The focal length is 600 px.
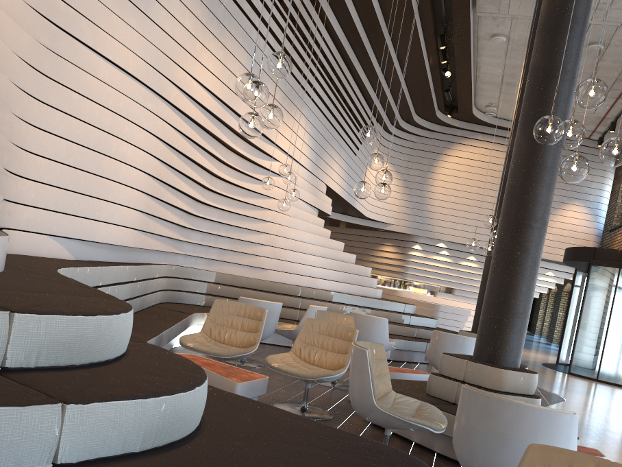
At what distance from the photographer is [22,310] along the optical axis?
171 centimetres

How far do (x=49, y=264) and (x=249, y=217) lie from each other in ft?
18.0

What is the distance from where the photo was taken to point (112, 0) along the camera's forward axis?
4.94 metres

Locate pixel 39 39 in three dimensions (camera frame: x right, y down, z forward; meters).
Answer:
(-1.82, -1.29, 4.24)

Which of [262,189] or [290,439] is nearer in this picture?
[290,439]

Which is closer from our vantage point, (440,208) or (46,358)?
(46,358)

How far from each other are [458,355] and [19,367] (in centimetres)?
378

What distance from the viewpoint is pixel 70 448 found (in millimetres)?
1515

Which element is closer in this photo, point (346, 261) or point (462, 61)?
point (346, 261)

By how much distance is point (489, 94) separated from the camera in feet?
49.2

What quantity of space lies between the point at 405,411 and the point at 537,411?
143 cm

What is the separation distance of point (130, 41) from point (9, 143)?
178 centimetres

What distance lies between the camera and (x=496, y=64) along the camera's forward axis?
515 inches

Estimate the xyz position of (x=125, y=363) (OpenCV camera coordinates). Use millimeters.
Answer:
(-649, 452, 2087)

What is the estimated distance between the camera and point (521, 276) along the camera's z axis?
4685 mm

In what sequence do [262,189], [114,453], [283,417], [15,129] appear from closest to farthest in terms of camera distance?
[114,453] < [283,417] < [15,129] < [262,189]

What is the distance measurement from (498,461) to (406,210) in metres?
14.5

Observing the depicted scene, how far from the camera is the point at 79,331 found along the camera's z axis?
186 centimetres

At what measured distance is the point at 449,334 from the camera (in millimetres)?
6878

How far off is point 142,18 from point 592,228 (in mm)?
14869

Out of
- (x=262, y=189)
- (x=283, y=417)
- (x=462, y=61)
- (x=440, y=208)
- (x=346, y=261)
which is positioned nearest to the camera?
(x=283, y=417)

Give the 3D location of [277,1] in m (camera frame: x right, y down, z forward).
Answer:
(-0.43, -3.00, 8.24)

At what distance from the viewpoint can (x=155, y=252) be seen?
24.5ft
